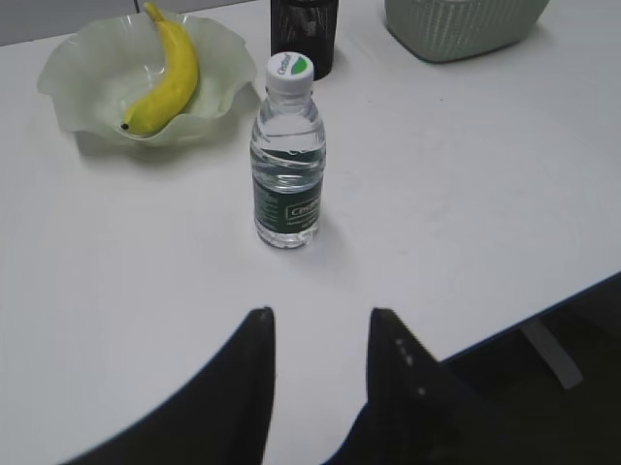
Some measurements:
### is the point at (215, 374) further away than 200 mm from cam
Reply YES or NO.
NO.

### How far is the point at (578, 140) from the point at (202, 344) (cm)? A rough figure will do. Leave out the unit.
46

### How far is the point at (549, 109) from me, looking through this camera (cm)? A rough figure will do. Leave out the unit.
57

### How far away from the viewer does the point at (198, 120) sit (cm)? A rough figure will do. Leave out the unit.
46

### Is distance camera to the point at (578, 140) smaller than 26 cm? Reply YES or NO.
NO.

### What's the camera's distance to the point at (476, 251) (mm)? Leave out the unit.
437

